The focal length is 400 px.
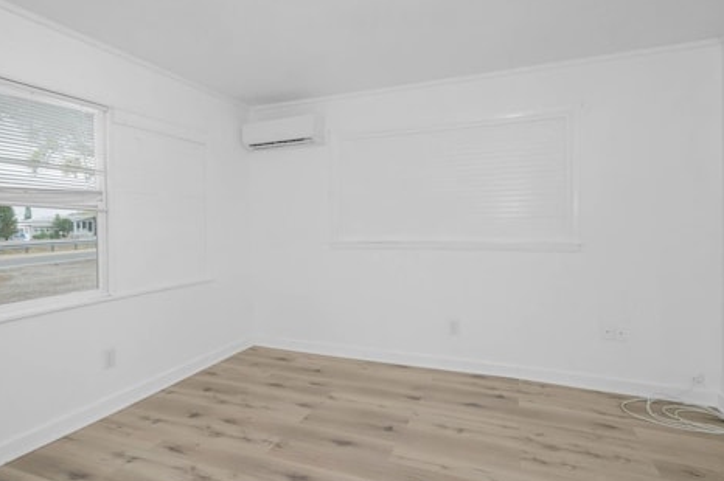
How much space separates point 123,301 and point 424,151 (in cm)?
266

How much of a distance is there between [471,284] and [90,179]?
296 centimetres

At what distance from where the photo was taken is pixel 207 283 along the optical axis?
353 centimetres

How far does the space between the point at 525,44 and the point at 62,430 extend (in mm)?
3839

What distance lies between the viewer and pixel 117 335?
2.69 metres

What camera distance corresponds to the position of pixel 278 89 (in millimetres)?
3566

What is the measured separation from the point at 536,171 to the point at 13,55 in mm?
3517

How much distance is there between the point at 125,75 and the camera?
2.71m

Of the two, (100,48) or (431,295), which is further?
(431,295)

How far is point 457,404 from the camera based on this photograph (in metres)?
2.88

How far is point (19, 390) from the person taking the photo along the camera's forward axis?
6.86 feet

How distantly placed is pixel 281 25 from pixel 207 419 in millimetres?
2529

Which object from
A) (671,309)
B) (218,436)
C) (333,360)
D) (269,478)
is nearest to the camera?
(269,478)

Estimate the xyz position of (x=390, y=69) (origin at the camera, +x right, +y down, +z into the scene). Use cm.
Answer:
(21, -135, 317)

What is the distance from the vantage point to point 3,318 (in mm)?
2025

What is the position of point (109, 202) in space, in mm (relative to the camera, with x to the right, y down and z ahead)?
(-1736, -262, 2636)

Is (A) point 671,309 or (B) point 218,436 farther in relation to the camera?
(A) point 671,309

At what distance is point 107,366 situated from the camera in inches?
103

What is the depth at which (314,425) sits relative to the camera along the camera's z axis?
252 cm

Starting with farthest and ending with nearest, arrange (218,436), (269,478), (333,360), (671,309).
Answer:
(333,360)
(671,309)
(218,436)
(269,478)

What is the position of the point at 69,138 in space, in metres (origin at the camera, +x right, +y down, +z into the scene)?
(-1.87, -0.65, 2.43)

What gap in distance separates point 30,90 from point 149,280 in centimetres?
143

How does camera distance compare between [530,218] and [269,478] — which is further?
[530,218]
